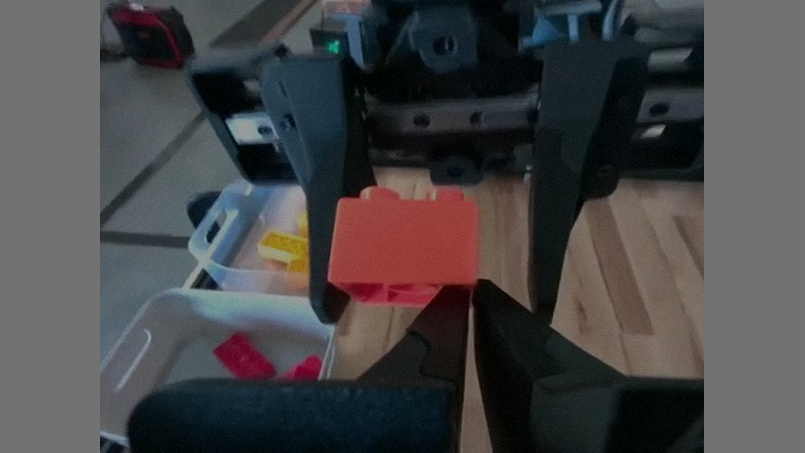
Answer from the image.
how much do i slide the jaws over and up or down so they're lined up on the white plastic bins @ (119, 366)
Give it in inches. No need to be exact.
12 left / 7 down
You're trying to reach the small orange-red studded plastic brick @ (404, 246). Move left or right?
left
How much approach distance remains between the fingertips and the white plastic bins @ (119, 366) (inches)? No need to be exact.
8
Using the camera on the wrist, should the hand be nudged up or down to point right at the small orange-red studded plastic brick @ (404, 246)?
up
